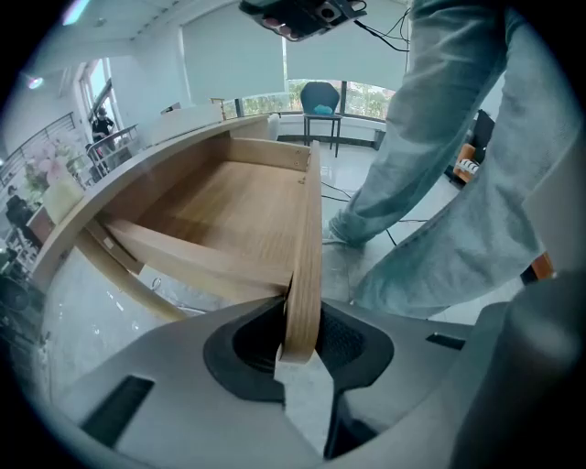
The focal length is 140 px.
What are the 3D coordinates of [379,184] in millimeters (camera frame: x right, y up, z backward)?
(214, 116, -304)

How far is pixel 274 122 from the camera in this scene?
1.29 m

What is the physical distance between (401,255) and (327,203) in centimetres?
57.7

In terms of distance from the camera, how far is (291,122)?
172.5 cm

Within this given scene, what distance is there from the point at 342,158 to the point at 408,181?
130.6cm

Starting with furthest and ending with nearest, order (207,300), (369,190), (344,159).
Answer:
(344,159) > (207,300) > (369,190)

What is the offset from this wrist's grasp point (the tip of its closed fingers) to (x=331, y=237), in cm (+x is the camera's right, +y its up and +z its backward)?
(14.3, 2.7, -42.3)

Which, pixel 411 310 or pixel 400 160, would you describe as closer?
pixel 411 310

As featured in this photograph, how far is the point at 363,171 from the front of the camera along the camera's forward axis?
1.08 m

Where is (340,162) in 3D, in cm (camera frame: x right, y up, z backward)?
(45.2, 66.5, -122.6)

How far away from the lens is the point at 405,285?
20.8cm

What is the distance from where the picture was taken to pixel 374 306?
27.4cm

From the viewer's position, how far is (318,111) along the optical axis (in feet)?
3.74

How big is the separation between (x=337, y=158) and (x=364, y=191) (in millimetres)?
1187

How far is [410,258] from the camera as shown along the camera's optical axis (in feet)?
0.65

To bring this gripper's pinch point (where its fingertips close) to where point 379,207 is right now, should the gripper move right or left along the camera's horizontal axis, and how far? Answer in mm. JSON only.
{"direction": "right", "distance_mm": 225}

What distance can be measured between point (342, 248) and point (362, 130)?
6.670 ft

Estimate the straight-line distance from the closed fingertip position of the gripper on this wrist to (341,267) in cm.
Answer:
42.7

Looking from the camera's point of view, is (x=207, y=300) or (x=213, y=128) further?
(x=207, y=300)

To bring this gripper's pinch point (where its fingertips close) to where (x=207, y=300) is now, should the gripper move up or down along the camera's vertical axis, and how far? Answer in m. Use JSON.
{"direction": "down", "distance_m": 0.188}

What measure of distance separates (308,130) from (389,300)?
1.47 meters

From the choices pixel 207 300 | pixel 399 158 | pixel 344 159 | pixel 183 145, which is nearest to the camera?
pixel 183 145

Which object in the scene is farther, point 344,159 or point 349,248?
point 344,159

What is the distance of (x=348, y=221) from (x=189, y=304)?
636 mm

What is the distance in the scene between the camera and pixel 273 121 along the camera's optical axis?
127.3cm

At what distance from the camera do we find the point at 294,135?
184.7 cm

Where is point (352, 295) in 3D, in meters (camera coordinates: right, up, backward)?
(0.198, -0.217, -0.423)
